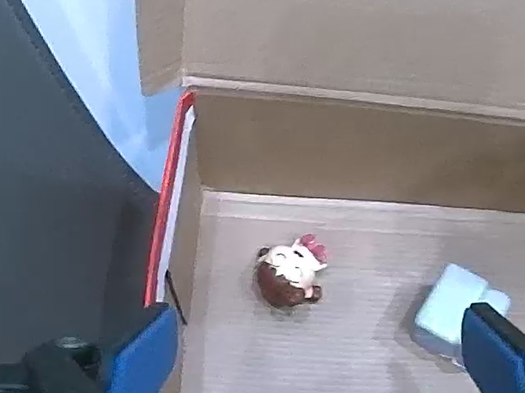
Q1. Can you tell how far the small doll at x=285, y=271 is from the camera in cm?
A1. 34.1

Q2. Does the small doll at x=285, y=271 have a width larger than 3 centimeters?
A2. Yes

